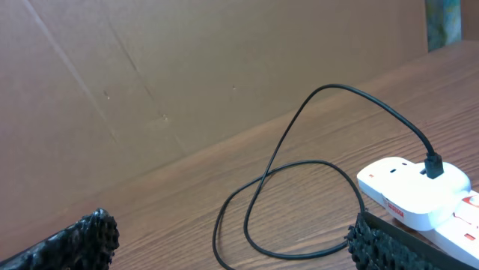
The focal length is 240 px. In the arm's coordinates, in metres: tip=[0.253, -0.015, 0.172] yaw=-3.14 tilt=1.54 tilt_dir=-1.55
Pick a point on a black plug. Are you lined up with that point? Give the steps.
Black plug: at (432, 162)
Going straight down, the gripper lands: below the image
Gap right in the image ≈ 0.146 m
Gap up in the image ≈ 0.120 m
Image right, in the arm's axes = (cos(yaw), sin(yaw)) = (cos(-3.14), sin(-3.14)) = (-1.000, -0.002)
Image up, in the arm's axes = (-sin(yaw), cos(yaw)) = (0.002, -1.000)
Move = gap right · image right + gap up · image up = 0.146 · (-1.000, -0.002) + 0.120 · (0.002, -1.000) = (-0.146, -0.120) m
Goal = tip + move = (0.253, -0.015) + (-0.146, -0.120) = (0.107, -0.135) m
Distance to move = √((-0.146)² + (-0.120)²) = 0.189 m
Lined up (within 0.02 m)? 0.189 ≥ 0.02, so no
